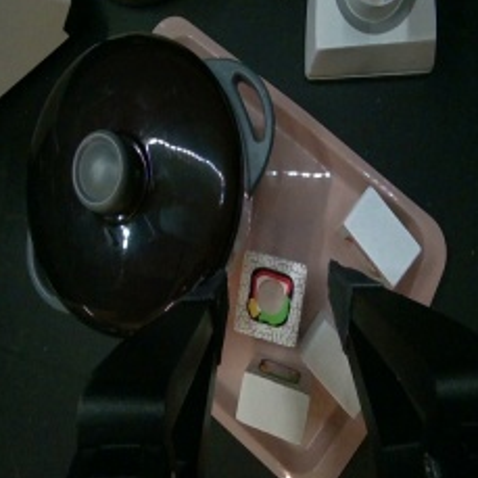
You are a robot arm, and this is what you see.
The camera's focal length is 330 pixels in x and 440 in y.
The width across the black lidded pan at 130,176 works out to one hundred eleven millimetres.
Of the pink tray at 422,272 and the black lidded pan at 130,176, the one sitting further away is the pink tray.
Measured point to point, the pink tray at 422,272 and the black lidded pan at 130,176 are one hundred sixty-six millimetres apart.
